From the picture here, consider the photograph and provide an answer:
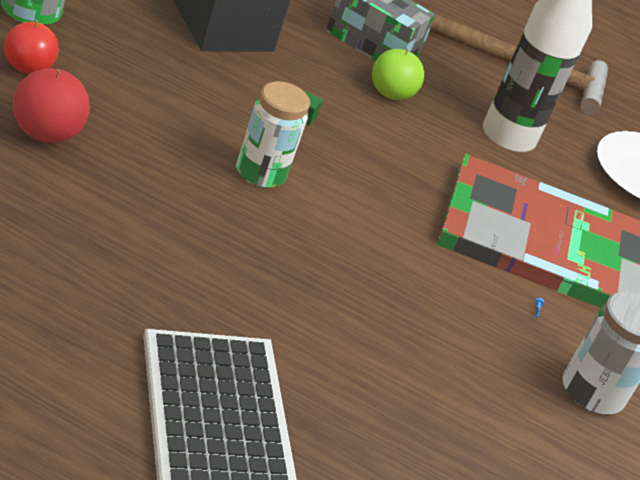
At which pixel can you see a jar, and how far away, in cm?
[273,134], 164.3 cm

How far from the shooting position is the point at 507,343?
161.3 cm

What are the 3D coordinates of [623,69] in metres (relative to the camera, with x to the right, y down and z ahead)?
(0.447, -0.251, 2.153)

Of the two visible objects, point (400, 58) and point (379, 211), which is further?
point (400, 58)

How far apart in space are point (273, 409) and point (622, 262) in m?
0.544

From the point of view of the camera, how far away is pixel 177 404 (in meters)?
1.386

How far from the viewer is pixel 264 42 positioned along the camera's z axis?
1.906 metres

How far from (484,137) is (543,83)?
4.57 inches

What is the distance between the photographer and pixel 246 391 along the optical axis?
142.3 centimetres

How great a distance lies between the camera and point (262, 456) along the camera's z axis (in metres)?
1.368

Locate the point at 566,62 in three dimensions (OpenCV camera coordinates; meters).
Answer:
(0.307, -0.221, 1.824)

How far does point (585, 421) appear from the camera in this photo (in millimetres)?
1554

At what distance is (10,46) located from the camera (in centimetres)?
170.4

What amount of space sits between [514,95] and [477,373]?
0.451 m

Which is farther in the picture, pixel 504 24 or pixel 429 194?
pixel 504 24

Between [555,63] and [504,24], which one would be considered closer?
[555,63]

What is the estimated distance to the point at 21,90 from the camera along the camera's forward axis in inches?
63.40

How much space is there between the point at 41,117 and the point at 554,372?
62.7cm
